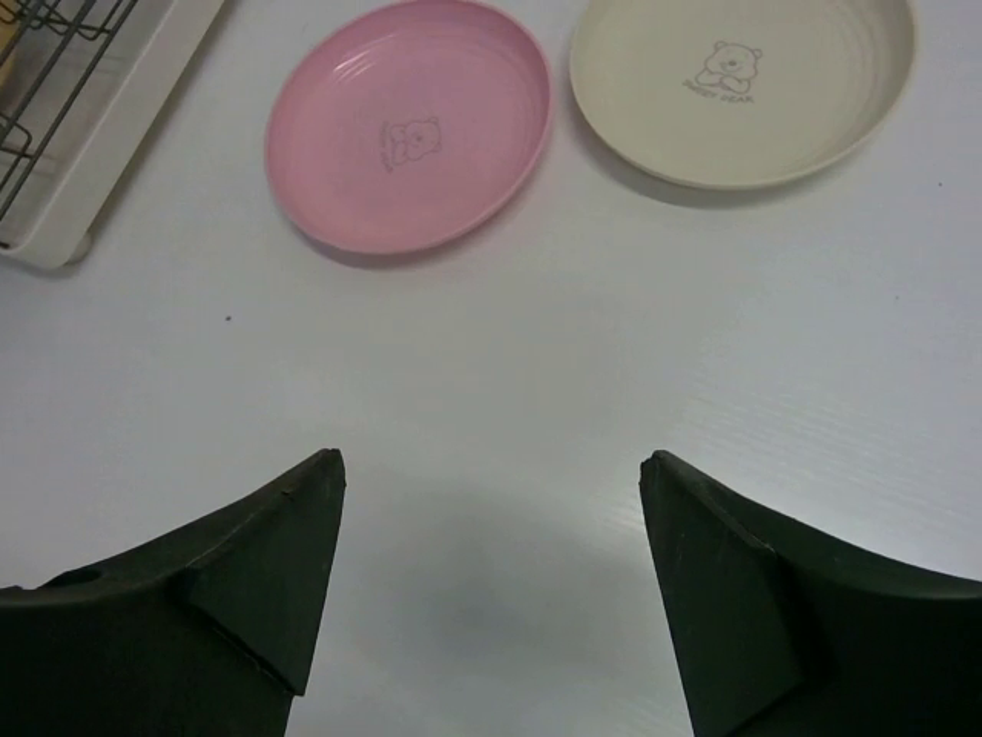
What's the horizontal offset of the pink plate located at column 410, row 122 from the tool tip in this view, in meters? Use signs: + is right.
-0.057
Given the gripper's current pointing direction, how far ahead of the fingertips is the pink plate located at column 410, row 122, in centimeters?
32.5
